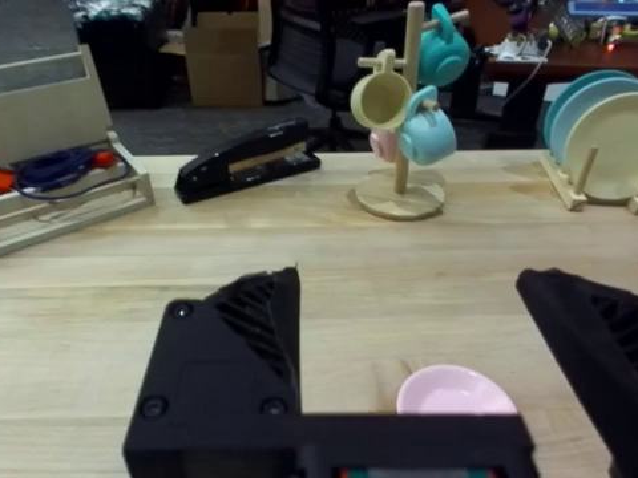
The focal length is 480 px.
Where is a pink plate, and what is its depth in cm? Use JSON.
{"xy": [447, 389], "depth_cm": 33.9}
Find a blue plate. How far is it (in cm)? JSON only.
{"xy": [606, 73], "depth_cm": 54.3}
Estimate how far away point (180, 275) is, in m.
0.453
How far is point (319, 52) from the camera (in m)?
1.997
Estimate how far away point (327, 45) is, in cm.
194.3
